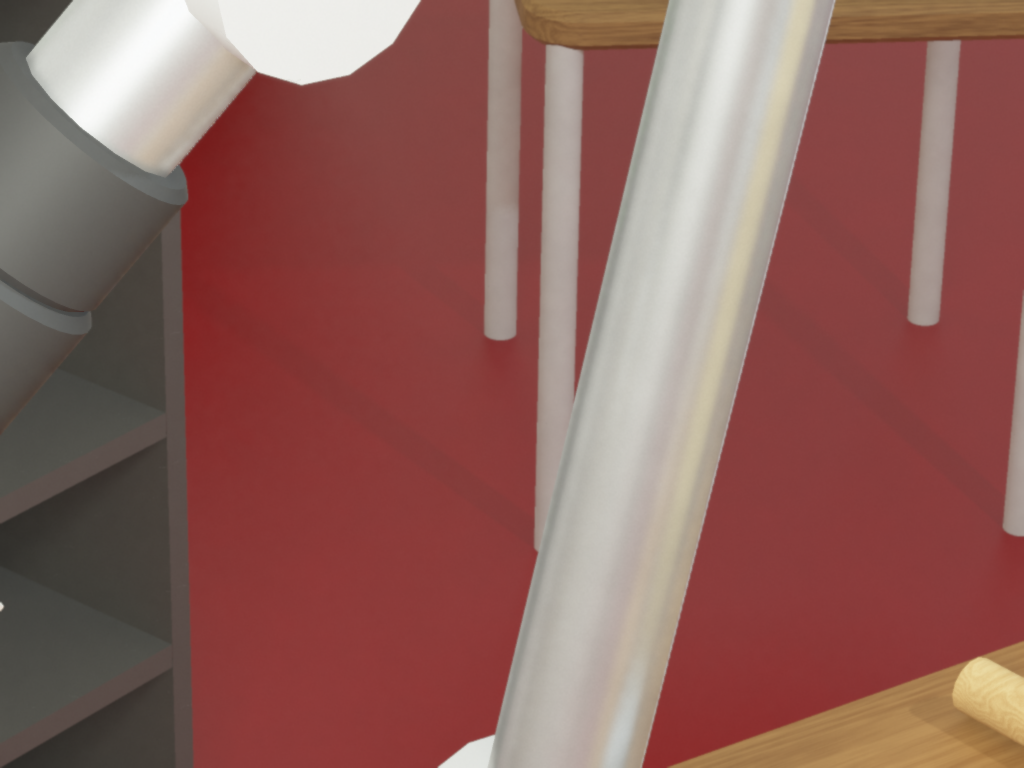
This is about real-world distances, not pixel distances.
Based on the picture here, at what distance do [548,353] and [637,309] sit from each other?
5.630 ft

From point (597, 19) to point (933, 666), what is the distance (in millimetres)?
550

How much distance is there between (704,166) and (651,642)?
0.550 feet

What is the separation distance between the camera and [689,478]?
125.8 centimetres

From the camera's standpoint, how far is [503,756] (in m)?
1.302

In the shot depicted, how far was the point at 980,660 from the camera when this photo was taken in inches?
63.09

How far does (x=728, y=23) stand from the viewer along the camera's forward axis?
1202 mm

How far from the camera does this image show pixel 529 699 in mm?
1290

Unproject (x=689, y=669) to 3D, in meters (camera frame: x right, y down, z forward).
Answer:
(0.134, 0.215, 2.885)

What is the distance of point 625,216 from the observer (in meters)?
1.242

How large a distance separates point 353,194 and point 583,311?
12.76 inches

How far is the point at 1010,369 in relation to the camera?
3336mm

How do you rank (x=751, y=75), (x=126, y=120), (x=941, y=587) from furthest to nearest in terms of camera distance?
(x=941, y=587) → (x=751, y=75) → (x=126, y=120)

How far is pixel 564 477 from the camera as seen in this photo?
1272mm

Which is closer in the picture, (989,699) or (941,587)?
(989,699)

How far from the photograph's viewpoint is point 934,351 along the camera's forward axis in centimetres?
336.5

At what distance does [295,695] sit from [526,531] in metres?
0.305

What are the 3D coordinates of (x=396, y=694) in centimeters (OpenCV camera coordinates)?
(-8.6, 23.0, 284.6)

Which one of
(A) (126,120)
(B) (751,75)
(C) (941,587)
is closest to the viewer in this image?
(A) (126,120)

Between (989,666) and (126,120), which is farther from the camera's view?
(989,666)

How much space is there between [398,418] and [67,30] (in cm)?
219.5

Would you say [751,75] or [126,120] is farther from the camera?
[751,75]

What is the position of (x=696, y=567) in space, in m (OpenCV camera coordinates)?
(0.145, 0.145, 3.021)
